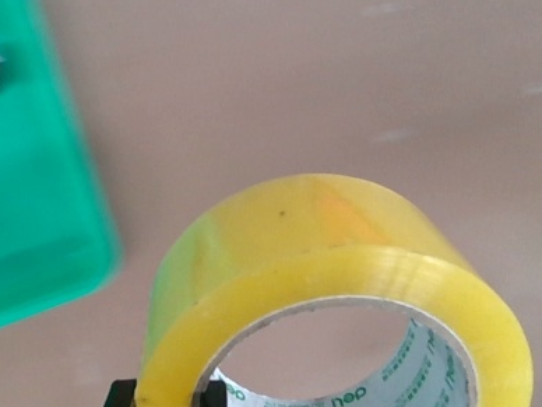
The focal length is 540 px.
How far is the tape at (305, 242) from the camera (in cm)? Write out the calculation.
Real span ≈ 10.1 cm
Edges: (147, 338), (526, 347)
Span in the image = sqrt((526 - 147)^2 + (347 - 338)^2) = 379 px
Distance = focal length * real span / span in the image = 540 * 10.1 / 379 = 14.4 cm
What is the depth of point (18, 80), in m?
0.412
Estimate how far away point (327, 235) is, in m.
0.134
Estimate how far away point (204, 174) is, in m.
0.501
